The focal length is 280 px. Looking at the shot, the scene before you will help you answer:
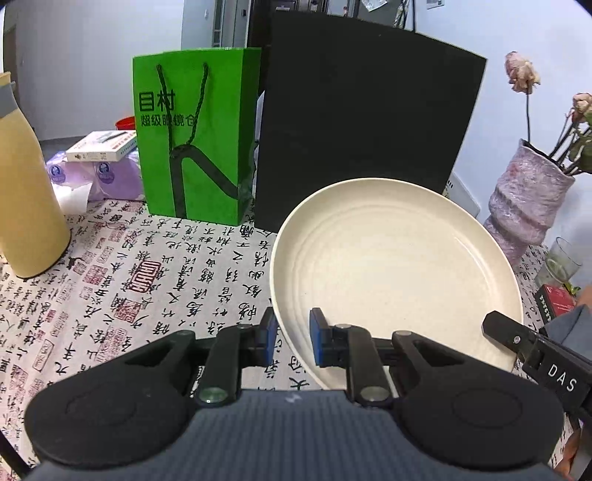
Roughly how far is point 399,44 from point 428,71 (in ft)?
0.145

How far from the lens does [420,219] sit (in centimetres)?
22.8

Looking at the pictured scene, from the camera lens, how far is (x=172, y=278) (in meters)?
0.348

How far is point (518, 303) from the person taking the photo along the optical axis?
0.159 metres

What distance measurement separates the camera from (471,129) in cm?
105.7

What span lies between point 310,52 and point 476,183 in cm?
111.1

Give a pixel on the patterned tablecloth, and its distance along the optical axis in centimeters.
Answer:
[148,281], 33.8 centimeters

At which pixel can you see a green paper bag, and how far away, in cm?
(192,137), 32.9 cm

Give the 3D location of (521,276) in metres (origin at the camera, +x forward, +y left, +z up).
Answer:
(0.434, -0.479, -0.064)

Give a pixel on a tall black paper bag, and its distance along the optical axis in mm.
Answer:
(366, 126), 302 mm

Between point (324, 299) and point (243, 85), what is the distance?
0.936 ft

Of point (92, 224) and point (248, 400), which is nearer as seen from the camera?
point (248, 400)

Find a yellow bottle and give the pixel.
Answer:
[26,192]

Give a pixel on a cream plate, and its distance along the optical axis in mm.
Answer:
(396,270), 204 mm

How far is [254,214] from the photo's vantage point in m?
0.428

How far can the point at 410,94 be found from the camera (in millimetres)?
263

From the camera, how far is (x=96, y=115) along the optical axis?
222.0 cm

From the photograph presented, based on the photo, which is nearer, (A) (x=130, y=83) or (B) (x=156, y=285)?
(B) (x=156, y=285)

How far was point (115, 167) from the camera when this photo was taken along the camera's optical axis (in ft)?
1.336

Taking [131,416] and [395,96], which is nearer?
[131,416]

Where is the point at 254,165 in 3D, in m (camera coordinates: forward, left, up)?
(0.450, 0.069, 0.137)

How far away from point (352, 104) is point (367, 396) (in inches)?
12.32
